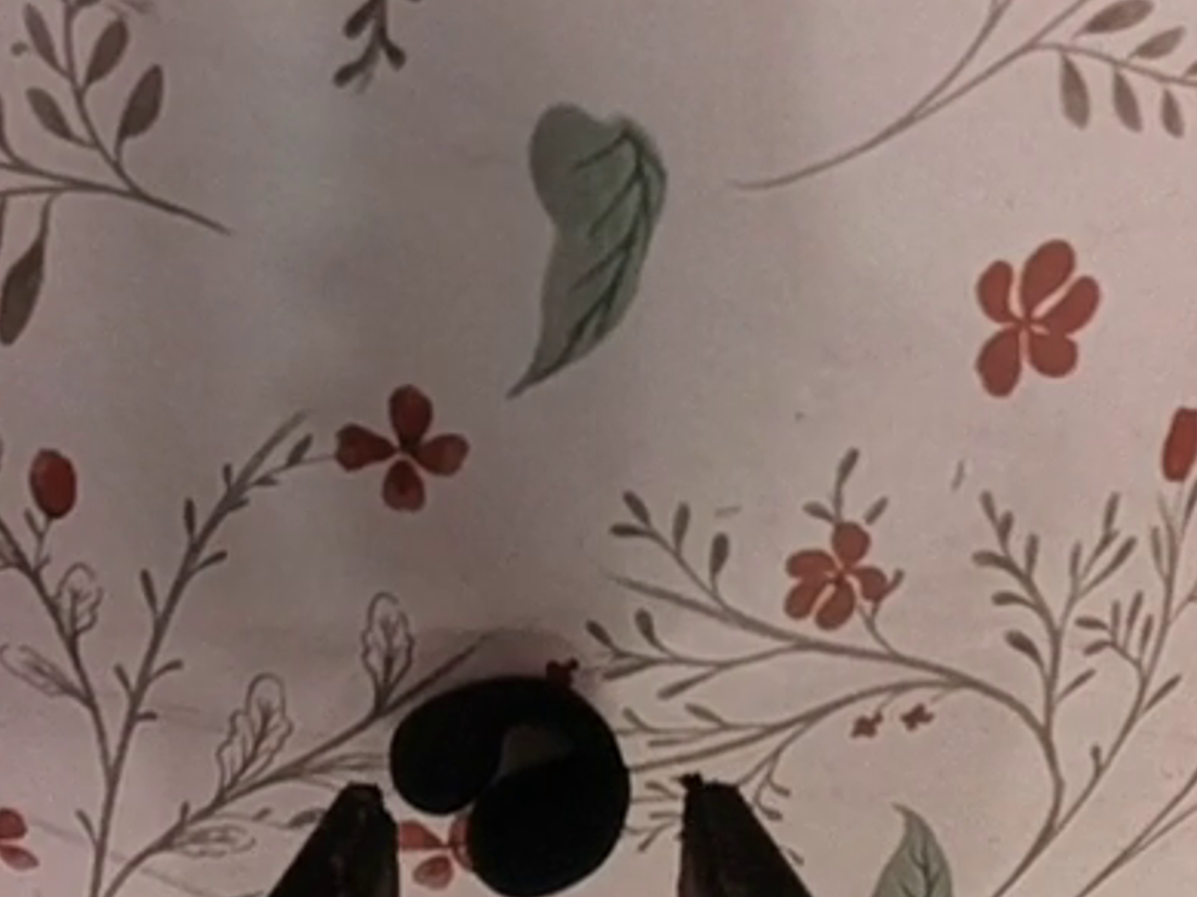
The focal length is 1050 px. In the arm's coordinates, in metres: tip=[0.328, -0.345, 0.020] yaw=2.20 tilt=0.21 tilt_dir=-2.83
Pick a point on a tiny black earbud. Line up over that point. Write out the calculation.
Tiny black earbud: pixel (523, 754)
Where the gripper would land: (535, 768)
Offset right in the picture ≈ -0.001 m
Offset up in the picture ≈ 0.001 m
Picture right, in the arm's axes = (cos(yaw), sin(yaw)) = (cos(2.20), sin(2.20)) = (-0.589, 0.808)
Picture up, in the arm's axes = (-sin(yaw), cos(yaw)) = (-0.808, -0.589)
Move = offset right · picture right + offset up · picture up = -0.001 · (-0.589, 0.808) + 0.001 · (-0.808, -0.589) = (0.000, -0.001) m
New position = tip + move = (0.328, -0.345) + (0.000, -0.001) = (0.328, -0.346) m
Length of the move = √(0.000² + (-0.001)²) = 0.001 m
Lined up before the move (within 0.02 m)? 0.001 < 0.02, so yes
